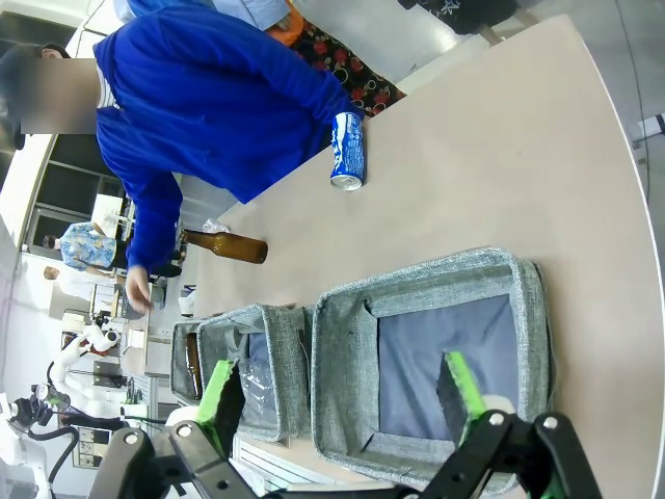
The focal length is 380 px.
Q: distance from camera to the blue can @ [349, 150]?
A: 23.1 in.
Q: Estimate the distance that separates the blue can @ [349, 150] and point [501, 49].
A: 11.3 in.
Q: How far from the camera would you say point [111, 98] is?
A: 25.2 in.
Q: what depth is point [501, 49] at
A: 16.6 in.
